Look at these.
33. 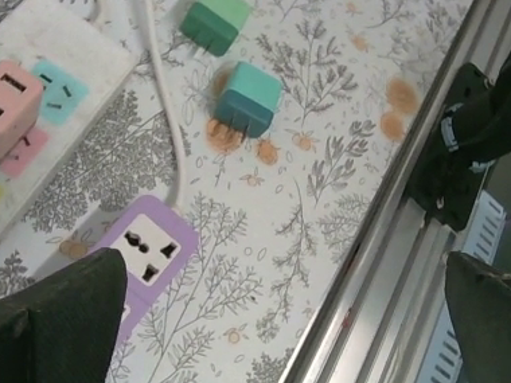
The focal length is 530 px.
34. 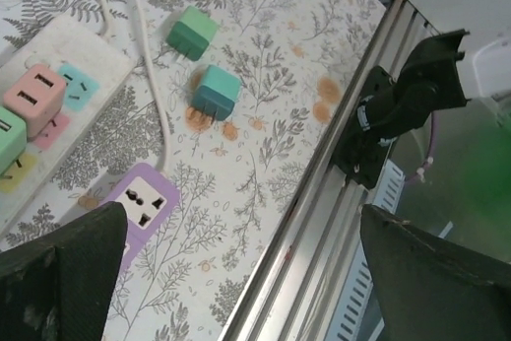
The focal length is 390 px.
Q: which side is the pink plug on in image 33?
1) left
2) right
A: 1) left
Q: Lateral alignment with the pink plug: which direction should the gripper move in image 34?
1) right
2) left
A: 2) left
